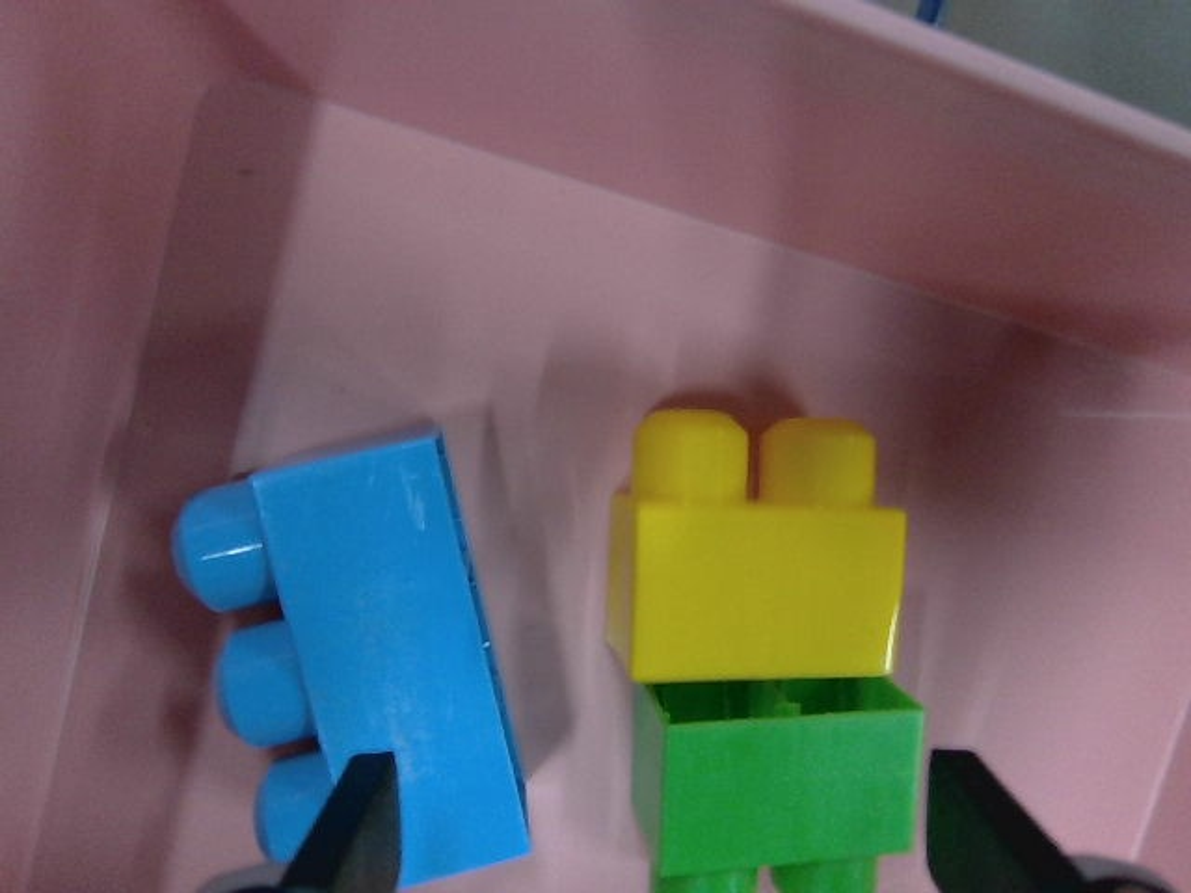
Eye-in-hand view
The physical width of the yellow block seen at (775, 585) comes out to 2.7 in.
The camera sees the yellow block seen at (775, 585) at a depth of 7.8 in.
